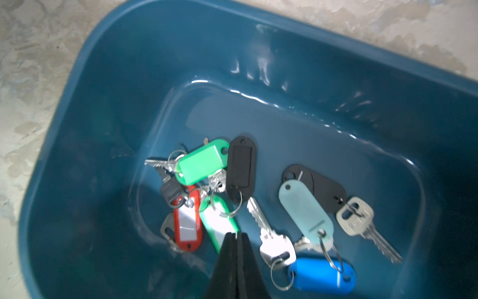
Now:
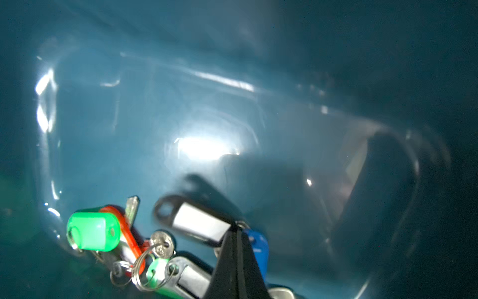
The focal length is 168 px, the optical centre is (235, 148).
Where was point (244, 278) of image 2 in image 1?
on the gripper
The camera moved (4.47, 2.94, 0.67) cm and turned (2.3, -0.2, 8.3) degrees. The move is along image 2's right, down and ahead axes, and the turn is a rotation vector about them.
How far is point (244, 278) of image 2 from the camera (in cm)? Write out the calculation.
Same point in image 1: it moves with the camera, so can't triangulate
Depth by eye ≈ 6.3 cm
